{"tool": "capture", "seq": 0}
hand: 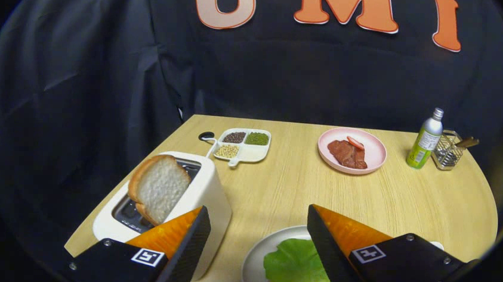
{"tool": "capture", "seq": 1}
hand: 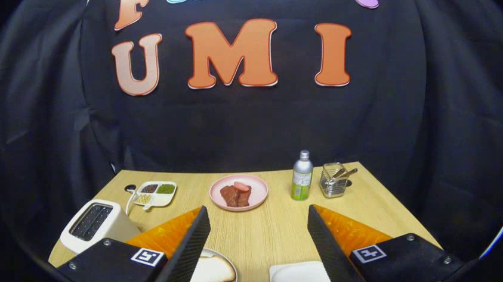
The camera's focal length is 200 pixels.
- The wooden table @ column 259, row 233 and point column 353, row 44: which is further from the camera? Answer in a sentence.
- Comparing point column 353, row 44 and the wooden table @ column 259, row 233, the more distant object is point column 353, row 44.
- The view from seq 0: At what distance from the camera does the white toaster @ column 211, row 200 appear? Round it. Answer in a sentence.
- In camera coordinates, the white toaster @ column 211, row 200 has a depth of 25cm.
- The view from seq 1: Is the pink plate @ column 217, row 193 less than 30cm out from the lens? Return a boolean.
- False
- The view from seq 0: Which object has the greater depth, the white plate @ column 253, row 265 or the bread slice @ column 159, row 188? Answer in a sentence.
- Checking the white plate @ column 253, row 265 against the bread slice @ column 159, row 188, the farther from the camera turns out to be the white plate.
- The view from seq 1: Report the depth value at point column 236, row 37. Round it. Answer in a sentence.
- The range from the camera to point column 236, row 37 is 64cm.
